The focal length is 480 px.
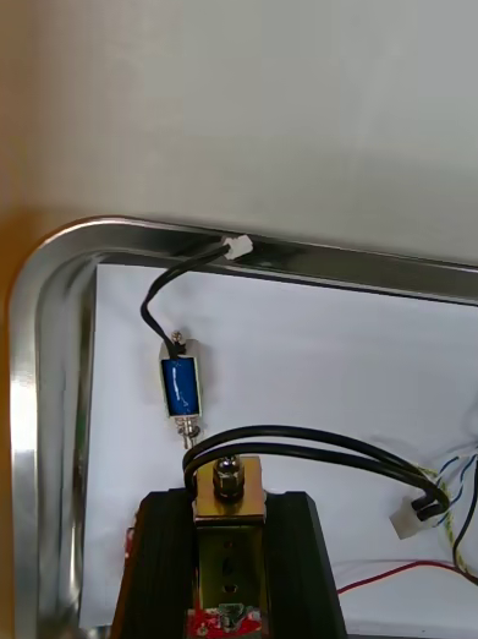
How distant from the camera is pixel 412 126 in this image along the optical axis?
0.565ft

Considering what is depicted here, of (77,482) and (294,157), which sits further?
(77,482)

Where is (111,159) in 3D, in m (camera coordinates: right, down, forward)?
(-0.046, -0.058, 0.169)

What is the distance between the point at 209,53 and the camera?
0.514 feet

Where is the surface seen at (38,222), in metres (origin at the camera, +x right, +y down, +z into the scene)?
(-0.076, -0.037, 0.177)

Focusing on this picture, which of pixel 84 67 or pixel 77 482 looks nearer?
pixel 84 67

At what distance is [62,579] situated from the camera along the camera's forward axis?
0.245m

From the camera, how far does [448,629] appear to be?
297 mm

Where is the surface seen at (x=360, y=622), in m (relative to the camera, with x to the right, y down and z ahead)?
(0.069, 0.173, 0.289)

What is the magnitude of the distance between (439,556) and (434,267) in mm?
183

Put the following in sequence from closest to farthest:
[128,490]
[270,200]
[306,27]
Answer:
[306,27] < [270,200] < [128,490]

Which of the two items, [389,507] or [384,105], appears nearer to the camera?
[384,105]

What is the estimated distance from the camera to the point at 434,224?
0.189 meters

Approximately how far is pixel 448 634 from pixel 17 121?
1.156 feet

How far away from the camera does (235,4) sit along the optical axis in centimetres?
15.1

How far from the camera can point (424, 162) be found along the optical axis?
0.585 feet

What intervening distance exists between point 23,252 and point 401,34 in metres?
0.159

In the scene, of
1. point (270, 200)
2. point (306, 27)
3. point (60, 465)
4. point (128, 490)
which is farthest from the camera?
point (128, 490)

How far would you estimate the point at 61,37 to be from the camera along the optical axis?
0.496ft

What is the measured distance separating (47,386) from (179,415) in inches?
2.11

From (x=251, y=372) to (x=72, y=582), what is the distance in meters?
0.149

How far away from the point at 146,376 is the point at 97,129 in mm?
102

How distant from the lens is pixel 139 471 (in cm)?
22.9
